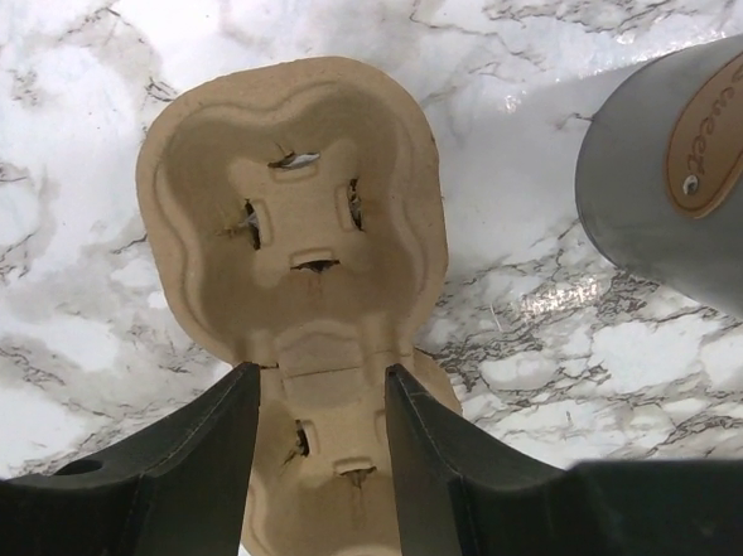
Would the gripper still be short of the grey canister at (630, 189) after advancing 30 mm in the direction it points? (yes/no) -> Yes
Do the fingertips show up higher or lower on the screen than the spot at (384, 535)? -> Higher
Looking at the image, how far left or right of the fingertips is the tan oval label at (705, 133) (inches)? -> 4.6 to the right
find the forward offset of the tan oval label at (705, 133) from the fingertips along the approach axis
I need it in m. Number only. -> 0.054
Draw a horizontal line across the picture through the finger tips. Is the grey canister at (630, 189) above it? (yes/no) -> Yes
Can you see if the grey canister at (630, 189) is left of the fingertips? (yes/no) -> No
